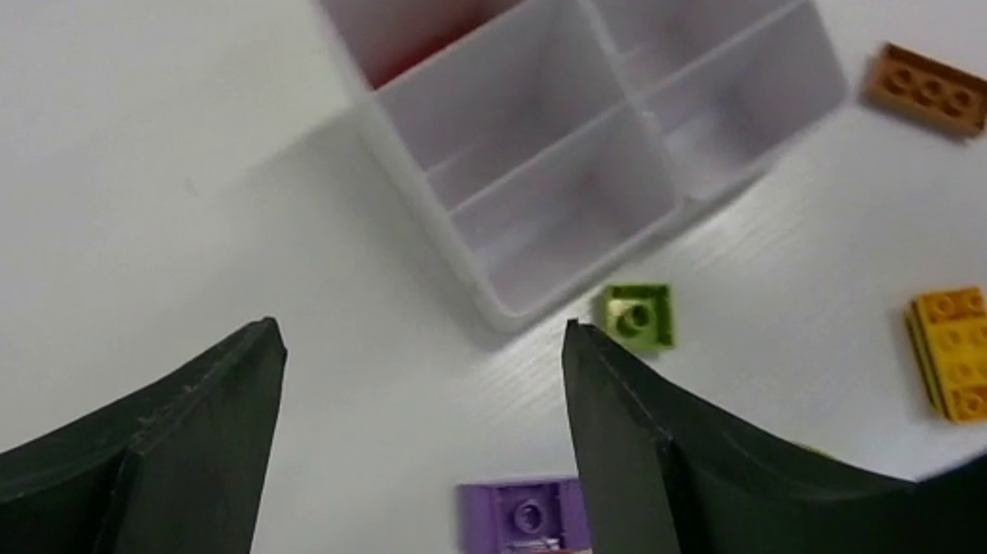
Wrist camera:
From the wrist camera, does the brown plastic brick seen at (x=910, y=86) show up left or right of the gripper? From what I can see, right.
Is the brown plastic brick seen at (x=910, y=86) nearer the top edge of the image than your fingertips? Yes.
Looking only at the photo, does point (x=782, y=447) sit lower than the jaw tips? Yes.
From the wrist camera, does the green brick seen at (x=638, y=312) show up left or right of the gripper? From what I can see, right.
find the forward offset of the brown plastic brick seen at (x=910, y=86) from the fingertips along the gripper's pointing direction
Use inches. 9 inches or so.
